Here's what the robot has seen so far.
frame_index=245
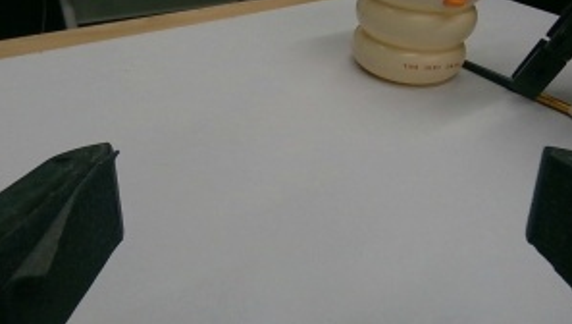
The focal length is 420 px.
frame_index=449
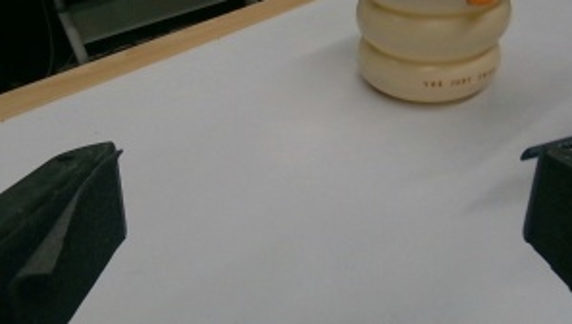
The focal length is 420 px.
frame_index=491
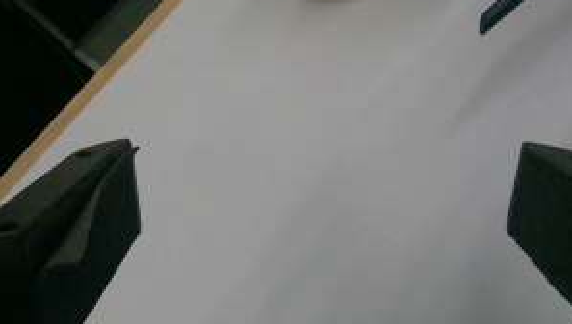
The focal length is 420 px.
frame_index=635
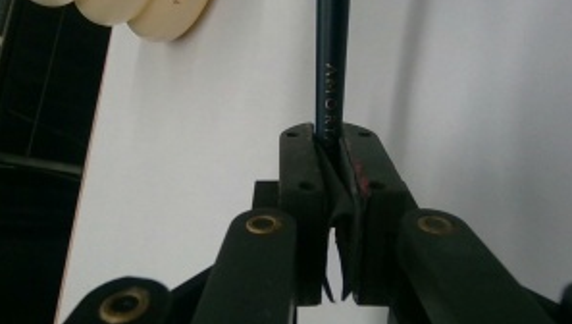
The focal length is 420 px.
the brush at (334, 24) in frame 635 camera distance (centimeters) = 7.6
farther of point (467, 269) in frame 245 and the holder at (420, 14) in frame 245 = holder at (420, 14) in frame 245
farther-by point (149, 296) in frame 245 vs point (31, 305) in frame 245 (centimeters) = 12.8
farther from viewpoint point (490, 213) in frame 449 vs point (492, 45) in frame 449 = point (492, 45) in frame 449
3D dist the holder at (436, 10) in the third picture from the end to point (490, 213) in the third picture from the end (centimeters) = 12.0
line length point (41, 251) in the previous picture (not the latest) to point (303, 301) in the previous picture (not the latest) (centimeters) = 11.7
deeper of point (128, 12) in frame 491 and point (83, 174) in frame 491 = point (128, 12) in frame 491
